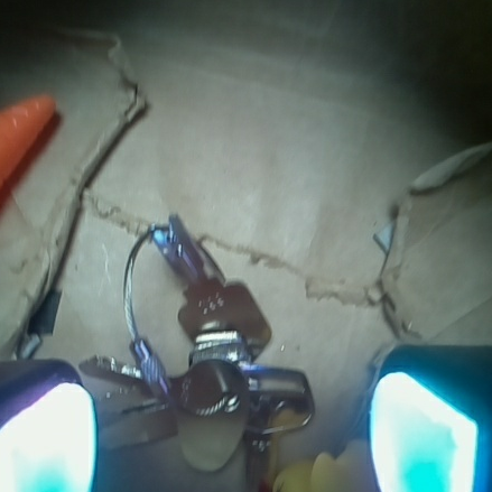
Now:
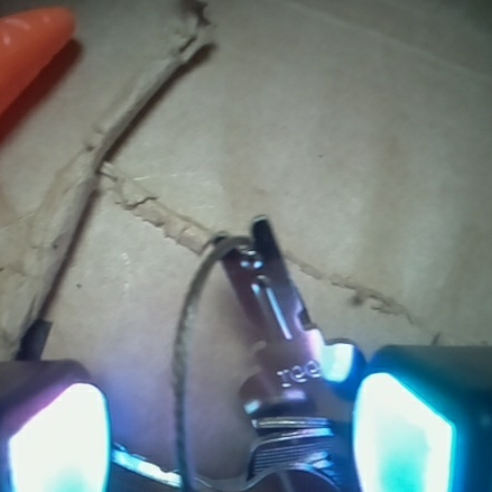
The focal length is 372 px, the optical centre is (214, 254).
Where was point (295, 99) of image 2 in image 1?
[205, 135]
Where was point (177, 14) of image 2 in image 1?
[121, 89]
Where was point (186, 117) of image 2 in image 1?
[135, 155]
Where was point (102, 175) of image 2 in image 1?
[83, 198]
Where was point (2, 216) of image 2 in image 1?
[24, 229]
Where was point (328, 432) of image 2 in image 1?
[238, 339]
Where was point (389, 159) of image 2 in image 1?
[270, 168]
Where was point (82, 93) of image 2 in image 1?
[66, 146]
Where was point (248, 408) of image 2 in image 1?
[187, 331]
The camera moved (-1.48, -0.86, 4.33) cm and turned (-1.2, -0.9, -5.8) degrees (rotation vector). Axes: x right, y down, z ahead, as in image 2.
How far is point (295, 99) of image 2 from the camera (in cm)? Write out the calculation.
In image 1: (205, 135)
Lens distortion: small
With the camera's turn undone = (205, 135) rotated by (1.2, 0.9, 5.8) degrees = (223, 126)
Disparity in x = 223 − 295 = -72 px
Pixels from centre = 223 − 214 = 9 px
Depth = (focal length × move right − pixels from centre × move ahead) / disparity = (372 × (-1.48) − 9 × 4.33) / (-72) = (-550.56 − 38.97) / (-72) = -589.53 / (-72) = 8.2 cm
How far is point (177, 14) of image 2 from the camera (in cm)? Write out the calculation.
In image 1: (121, 89)
Lens distortion: too large to triangulate
Depth ≈ 8.1 cm
